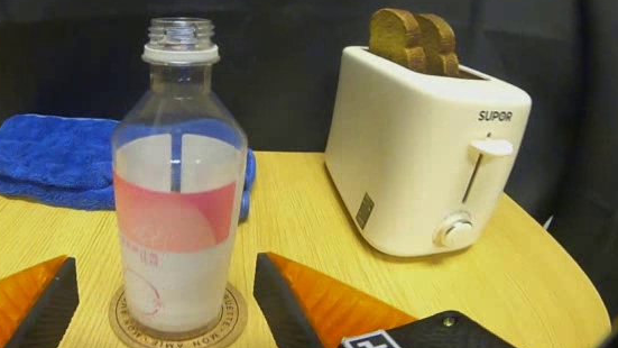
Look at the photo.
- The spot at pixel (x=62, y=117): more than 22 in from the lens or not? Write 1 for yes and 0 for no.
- 0
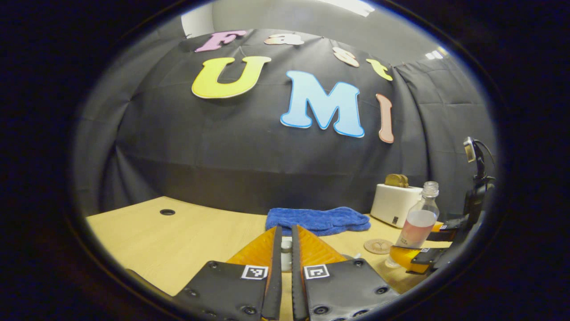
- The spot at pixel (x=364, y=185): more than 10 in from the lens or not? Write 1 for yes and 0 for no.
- 1
